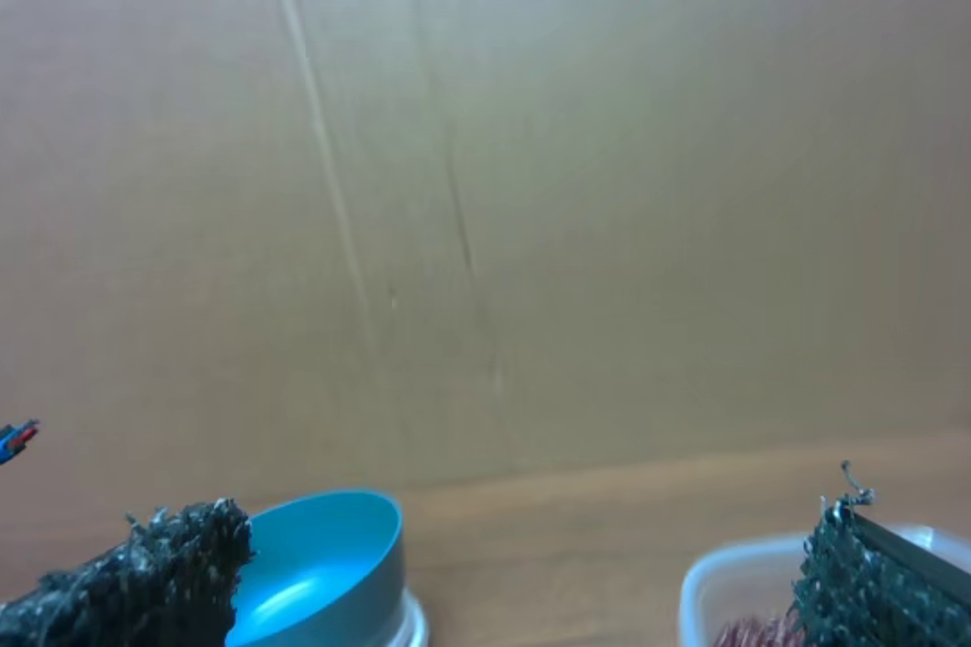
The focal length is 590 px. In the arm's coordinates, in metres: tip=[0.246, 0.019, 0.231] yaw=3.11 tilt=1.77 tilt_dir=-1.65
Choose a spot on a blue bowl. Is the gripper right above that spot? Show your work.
Blue bowl: pixel (322, 577)
Where the gripper would land: below the picture
Gap right in the picture ~ -0.216 m
Gap up in the picture ~ 0.318 m
Picture right, in the arm's axes = (cos(yaw), sin(yaw)) = (cos(3.11), sin(3.11)) = (-1.000, 0.032)
Picture up, in the arm's axes = (-sin(yaw), cos(yaw)) = (-0.032, -1.000)
Move = gap right * picture right + gap up * picture up = -0.216 * (-1.000, 0.032) + 0.318 * (-0.032, -1.000) = (0.206, -0.325) m
New position = tip + move = (0.246, 0.019) + (0.206, -0.325) = (0.452, -0.306) m
Distance to move = sqrt(0.206**2 + (-0.325)**2) = 0.385 m
Lined up (within 0.02 m)? 0.385 >= 0.02, so no
